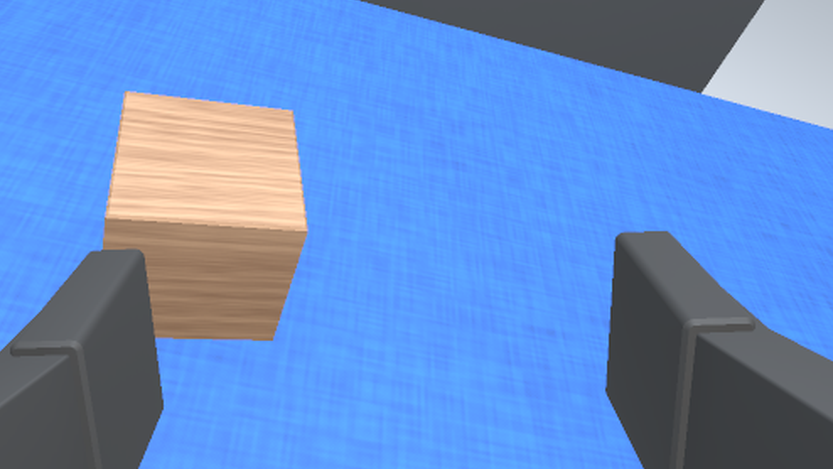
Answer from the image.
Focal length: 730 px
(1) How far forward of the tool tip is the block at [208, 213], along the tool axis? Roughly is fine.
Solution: 5 cm.
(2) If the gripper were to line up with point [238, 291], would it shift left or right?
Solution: Left.
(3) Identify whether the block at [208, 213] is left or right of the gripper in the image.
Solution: Left.
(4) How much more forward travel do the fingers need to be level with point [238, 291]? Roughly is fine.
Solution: 5 cm.
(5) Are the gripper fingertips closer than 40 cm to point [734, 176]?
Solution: Yes.
